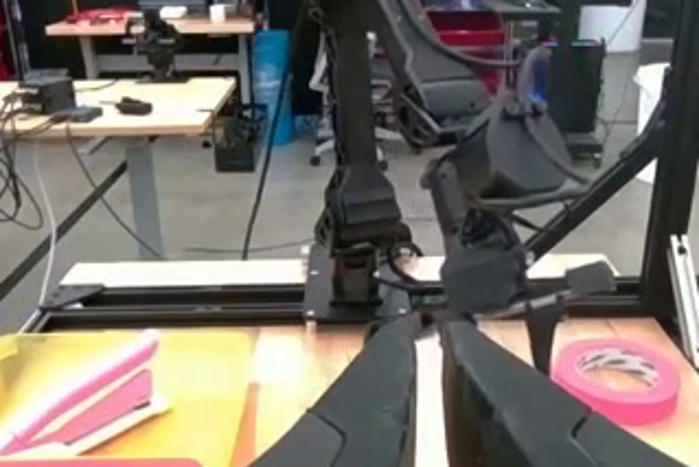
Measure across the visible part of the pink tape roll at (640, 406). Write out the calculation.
Physical span: about 12.2 cm
Edge pixels: (566, 347), (675, 408)
Apparent span = sqrt((675 - 566)^2 + (408 - 347)^2) = 125 px
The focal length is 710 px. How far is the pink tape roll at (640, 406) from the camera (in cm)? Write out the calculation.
Distance = focal length * physical span / apparent span = 710 * 12.2 / 125 = 69.3 cm
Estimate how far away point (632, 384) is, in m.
0.72
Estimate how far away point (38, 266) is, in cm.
296.5
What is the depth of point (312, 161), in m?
4.02
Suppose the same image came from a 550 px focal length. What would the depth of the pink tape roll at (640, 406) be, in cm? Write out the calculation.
Distance = focal length * physical span / apparent span = 550 * 12.2 / 125 = 53.7 cm
